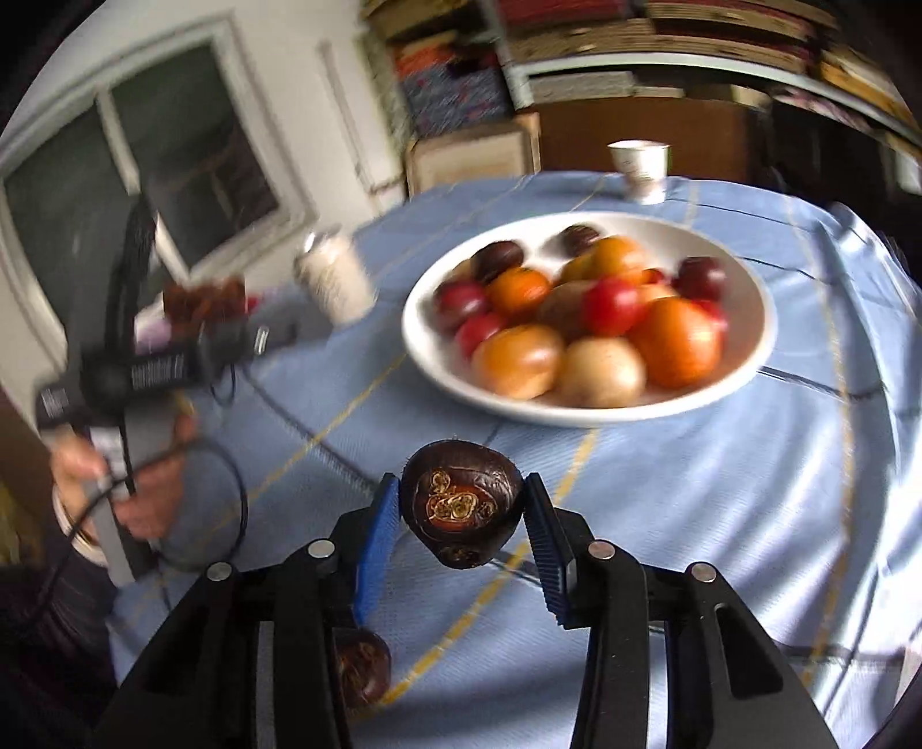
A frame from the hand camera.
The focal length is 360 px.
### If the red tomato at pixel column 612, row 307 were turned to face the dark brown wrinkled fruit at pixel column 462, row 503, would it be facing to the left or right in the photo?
left

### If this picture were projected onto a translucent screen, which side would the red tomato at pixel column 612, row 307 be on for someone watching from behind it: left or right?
left

